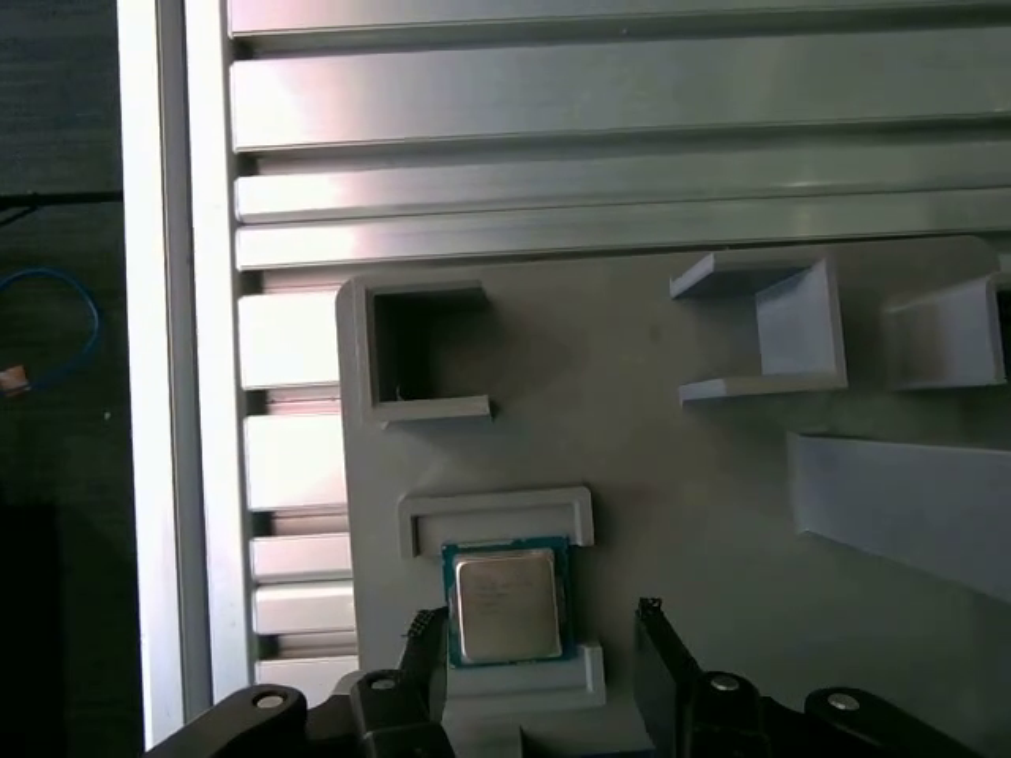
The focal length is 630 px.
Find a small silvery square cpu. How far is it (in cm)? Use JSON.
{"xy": [507, 588], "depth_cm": 18.3}
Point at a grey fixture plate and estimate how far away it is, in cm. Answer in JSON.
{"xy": [580, 351], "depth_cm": 20.0}
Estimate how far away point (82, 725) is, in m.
1.020
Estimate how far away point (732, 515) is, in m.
0.199
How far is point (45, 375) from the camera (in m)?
1.055
